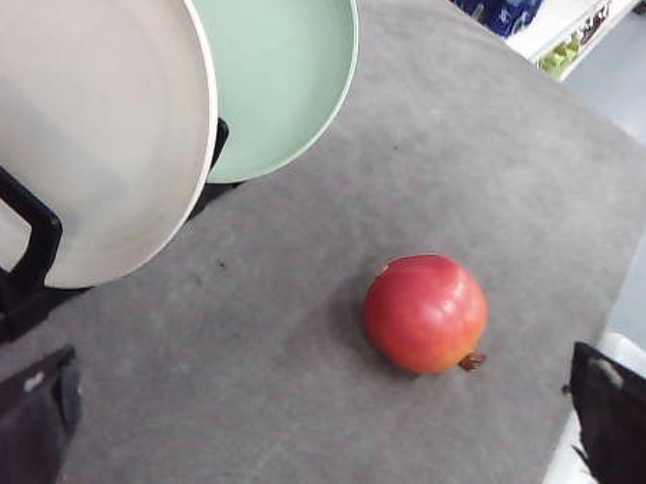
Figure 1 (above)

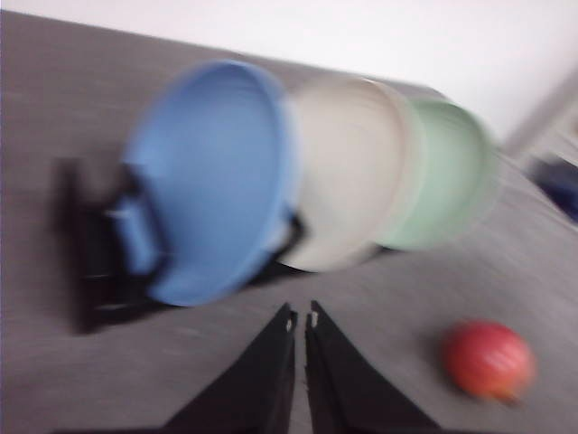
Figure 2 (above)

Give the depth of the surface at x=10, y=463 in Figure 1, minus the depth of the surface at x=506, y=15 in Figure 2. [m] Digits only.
-0.912
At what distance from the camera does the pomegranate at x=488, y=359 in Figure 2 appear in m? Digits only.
0.405
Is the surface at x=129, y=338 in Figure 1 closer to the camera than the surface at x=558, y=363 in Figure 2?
Yes
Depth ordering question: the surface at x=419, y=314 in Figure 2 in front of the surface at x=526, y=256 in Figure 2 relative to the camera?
Yes
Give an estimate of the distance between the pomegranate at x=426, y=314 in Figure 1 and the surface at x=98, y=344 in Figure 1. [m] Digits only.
0.198
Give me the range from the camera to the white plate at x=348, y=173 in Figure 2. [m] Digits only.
0.435
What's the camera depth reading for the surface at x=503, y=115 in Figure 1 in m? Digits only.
0.762
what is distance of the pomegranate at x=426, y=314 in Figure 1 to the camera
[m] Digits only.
0.415
